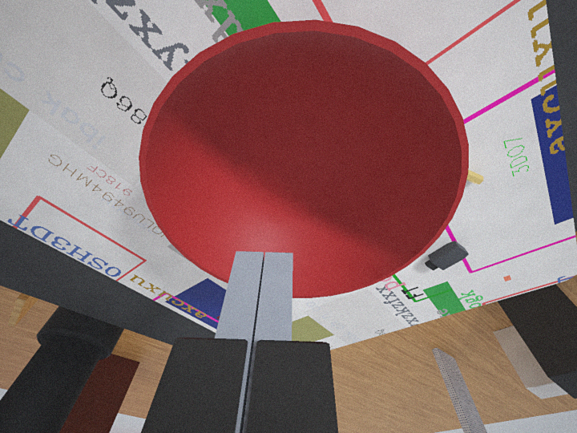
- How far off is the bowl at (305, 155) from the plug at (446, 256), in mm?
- about 158 mm
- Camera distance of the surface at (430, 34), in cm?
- about 13.5 cm
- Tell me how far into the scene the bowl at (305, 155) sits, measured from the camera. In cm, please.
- about 17.6 cm
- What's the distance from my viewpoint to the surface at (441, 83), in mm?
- about 97 mm
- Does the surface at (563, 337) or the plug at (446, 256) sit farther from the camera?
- the surface at (563, 337)
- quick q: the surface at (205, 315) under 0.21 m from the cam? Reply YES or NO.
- NO
